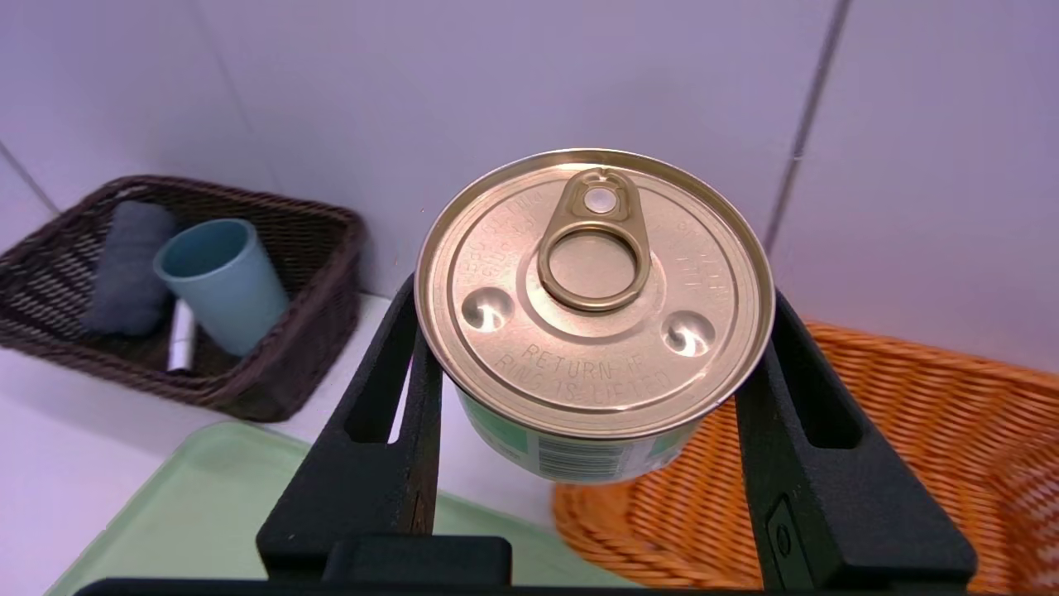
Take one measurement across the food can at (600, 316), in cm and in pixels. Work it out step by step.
True span: about 6.6 cm
Edge pixels: (461, 191), (708, 413)
Apparent span = sqrt((708 - 461)^2 + (413 - 191)^2) = 332 px
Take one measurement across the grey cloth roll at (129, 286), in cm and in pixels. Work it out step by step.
True span: about 12.7 cm
Edge pixels: (121, 335), (145, 203)
Apparent span = sqrt((145 - 121)^2 + (335 - 203)^2) = 134 px
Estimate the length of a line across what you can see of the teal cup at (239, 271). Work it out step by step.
True span: about 7.4 cm
Edge pixels: (192, 311), (265, 249)
Apparent span = sqrt((265 - 192)^2 + (311 - 249)^2) = 96 px
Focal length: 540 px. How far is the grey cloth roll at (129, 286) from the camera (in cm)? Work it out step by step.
Depth = focal length * true span / apparent span = 540 * 12.7 / 134 = 51.2 cm
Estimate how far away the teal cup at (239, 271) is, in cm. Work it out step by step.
Depth = focal length * true span / apparent span = 540 * 7.4 / 96 = 41.6 cm
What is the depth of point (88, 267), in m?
0.499
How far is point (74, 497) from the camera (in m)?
0.408
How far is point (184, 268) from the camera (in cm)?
44.5
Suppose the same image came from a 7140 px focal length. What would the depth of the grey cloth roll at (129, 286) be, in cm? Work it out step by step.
Depth = focal length * true span / apparent span = 7140 * 12.7 / 134 = 676.7 cm
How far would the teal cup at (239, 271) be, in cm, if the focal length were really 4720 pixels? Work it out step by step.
Depth = focal length * true span / apparent span = 4720 * 7.4 / 96 = 363.8 cm
